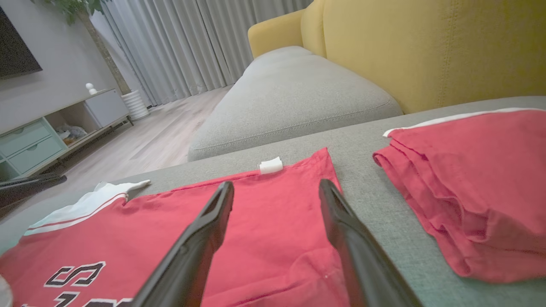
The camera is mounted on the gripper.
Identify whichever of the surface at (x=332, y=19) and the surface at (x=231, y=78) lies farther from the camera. surface at (x=231, y=78)
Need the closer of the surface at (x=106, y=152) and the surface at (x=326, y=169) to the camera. surface at (x=326, y=169)
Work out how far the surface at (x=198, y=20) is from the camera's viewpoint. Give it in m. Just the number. 2.95
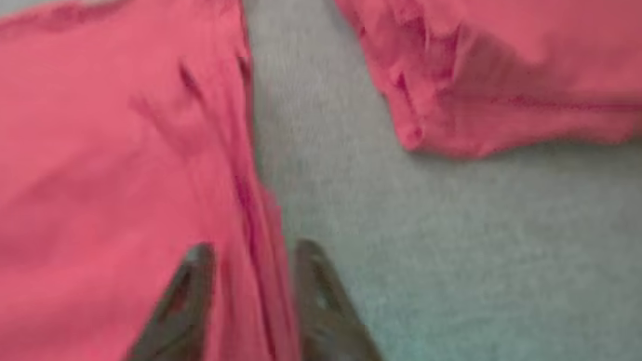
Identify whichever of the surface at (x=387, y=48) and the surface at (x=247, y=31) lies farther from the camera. surface at (x=247, y=31)
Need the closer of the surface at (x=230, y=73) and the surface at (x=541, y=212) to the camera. surface at (x=541, y=212)
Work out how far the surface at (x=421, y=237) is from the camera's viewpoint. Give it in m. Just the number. 0.14
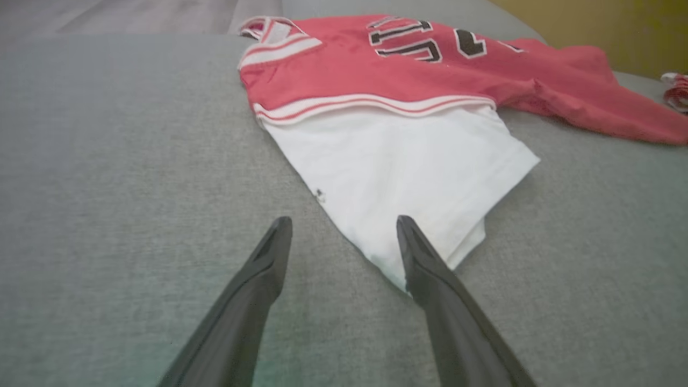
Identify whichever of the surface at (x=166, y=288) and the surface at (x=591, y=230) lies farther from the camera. surface at (x=591, y=230)
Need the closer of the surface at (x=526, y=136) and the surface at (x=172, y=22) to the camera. surface at (x=526, y=136)
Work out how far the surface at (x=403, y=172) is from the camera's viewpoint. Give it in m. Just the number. 0.14
